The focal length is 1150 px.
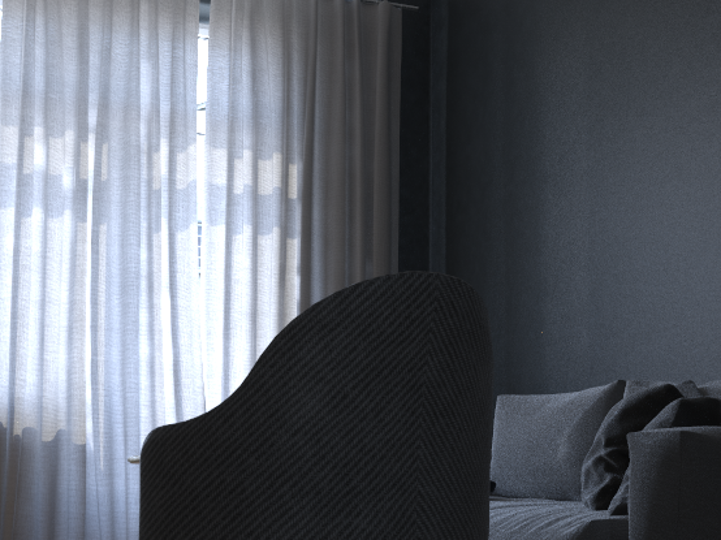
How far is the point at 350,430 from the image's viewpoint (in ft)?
5.69

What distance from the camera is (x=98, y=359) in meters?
4.97

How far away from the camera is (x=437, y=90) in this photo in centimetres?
587

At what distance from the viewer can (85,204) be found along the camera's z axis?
5.08 metres

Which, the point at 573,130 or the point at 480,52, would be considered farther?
the point at 480,52

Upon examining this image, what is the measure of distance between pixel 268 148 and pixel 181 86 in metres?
0.47

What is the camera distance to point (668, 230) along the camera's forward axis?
381 cm

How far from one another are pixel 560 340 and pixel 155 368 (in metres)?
1.76

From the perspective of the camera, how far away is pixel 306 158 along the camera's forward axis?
214 inches

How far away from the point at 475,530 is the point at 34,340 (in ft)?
11.4

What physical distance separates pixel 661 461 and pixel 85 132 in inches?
140

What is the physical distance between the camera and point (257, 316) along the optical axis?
5.25 m

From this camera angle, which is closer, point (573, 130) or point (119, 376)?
point (573, 130)

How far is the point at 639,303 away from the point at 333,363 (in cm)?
242

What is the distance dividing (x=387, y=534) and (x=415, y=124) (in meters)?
4.32

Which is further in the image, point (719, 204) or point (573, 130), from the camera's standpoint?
point (573, 130)

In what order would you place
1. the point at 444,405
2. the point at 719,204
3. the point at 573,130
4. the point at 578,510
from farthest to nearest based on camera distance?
the point at 573,130
the point at 719,204
the point at 578,510
the point at 444,405

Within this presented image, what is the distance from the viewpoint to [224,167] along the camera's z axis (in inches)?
211

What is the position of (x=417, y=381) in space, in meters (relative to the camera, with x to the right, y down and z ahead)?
(0.09, 0.17, 1.78)

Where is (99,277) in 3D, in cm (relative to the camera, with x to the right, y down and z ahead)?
(-112, 4, 504)

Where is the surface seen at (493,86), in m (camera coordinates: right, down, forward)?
(0.60, -0.81, 5.23)

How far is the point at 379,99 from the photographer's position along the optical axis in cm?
562

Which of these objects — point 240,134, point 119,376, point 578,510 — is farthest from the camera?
point 240,134
